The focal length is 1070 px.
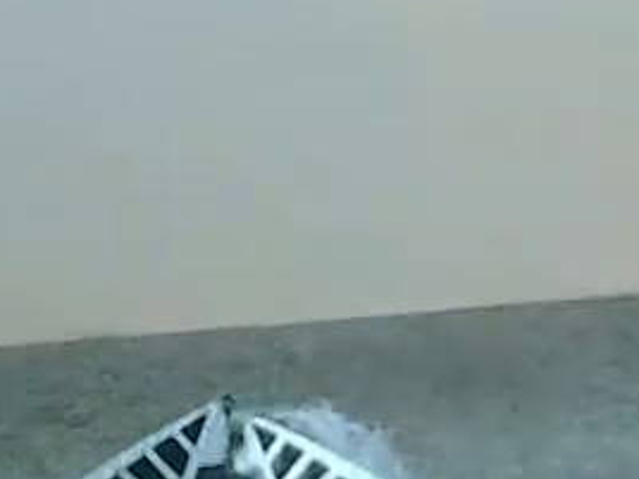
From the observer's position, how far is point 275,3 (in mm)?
469

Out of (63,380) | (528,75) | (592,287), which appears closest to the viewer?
(63,380)

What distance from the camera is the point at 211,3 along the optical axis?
0.46 meters

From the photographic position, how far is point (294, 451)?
0.418 ft

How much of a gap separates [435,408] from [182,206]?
0.484 feet

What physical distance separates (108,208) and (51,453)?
0.12 metres

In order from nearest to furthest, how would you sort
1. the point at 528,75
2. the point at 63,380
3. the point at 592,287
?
the point at 63,380 < the point at 528,75 < the point at 592,287

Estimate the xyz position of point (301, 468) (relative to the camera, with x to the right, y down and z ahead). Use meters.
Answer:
(-0.002, 0.026, 0.121)

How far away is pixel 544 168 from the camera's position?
53.3cm

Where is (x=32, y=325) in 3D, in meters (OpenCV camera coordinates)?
(-0.134, 0.040, 0.499)

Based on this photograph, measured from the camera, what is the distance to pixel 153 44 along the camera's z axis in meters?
0.46

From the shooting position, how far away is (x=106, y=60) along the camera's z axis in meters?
0.46

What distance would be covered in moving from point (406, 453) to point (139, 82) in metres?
0.20

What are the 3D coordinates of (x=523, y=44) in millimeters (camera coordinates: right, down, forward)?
(95, -91, 504)

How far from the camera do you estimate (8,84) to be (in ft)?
1.49

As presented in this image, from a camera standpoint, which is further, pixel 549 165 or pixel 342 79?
pixel 549 165

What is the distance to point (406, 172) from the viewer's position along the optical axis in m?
0.52

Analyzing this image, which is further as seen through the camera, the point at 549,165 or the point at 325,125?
the point at 549,165

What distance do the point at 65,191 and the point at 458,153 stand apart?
0.19 metres

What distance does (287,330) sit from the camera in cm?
52.1

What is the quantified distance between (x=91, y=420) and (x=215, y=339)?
0.284 ft

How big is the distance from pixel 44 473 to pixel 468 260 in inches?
9.40
